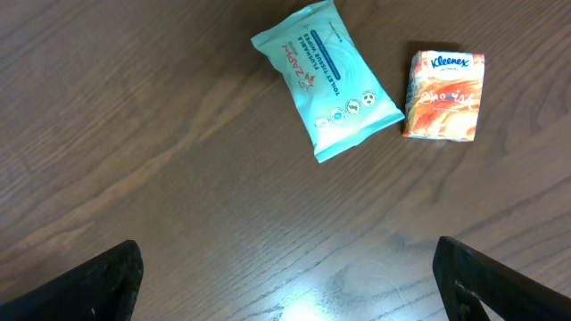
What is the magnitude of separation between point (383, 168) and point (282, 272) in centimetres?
13.8

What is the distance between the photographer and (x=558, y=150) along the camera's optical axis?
0.257 metres

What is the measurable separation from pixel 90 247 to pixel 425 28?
398 millimetres

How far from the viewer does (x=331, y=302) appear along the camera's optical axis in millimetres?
274

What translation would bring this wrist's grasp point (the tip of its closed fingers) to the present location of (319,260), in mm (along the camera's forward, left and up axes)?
(181, -35, -62)

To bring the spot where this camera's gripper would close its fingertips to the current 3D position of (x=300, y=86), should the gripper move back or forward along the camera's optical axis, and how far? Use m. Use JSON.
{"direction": "forward", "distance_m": 0.160}

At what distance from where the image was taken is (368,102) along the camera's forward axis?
25.2 centimetres

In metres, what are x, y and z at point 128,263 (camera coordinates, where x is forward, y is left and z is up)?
(0.089, 0.047, -0.032)

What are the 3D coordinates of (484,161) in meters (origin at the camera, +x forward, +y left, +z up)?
(0.263, -0.185, -0.002)

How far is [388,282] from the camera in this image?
0.269m

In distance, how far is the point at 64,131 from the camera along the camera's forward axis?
30.4cm

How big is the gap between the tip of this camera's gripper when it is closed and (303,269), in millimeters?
197

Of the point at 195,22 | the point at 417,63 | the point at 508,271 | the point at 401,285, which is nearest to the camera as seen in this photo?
the point at 508,271

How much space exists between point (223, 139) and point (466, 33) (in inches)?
9.85

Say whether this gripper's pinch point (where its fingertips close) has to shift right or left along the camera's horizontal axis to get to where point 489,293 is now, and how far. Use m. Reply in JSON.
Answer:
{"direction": "right", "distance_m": 0.051}

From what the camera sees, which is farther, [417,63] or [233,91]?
[233,91]

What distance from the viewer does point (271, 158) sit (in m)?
0.282

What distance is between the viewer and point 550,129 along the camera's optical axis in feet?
0.847

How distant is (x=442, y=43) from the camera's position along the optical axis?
26.9cm

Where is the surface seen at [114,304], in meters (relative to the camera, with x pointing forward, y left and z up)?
(0.083, 0.049, -0.042)

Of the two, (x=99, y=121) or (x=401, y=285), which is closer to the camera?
(x=401, y=285)

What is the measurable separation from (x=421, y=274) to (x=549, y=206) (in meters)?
0.128

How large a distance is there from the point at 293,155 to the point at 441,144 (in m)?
0.137

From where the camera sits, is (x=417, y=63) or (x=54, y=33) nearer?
(x=417, y=63)

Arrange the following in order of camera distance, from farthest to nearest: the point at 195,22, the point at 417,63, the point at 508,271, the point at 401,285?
the point at 195,22 → the point at 401,285 → the point at 417,63 → the point at 508,271

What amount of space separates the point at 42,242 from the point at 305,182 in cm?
28.5

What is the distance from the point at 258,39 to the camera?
264 mm
